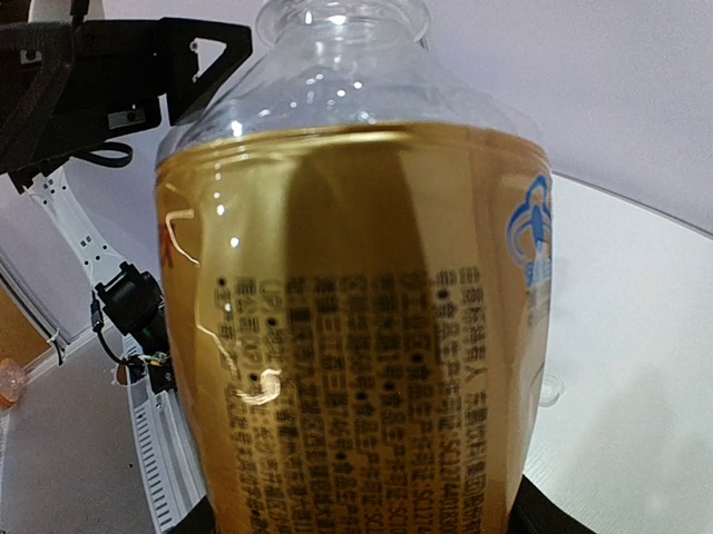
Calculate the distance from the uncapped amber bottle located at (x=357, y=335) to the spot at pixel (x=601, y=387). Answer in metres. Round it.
~0.39 metres.
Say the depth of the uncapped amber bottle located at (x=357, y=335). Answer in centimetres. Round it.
~5 centimetres.
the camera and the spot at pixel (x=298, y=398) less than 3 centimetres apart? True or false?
False.
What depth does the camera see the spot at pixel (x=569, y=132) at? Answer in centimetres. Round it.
~60 centimetres.
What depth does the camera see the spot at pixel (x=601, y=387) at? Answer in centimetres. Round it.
~32 centimetres.
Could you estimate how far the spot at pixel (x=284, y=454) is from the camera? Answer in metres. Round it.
~0.05 metres.
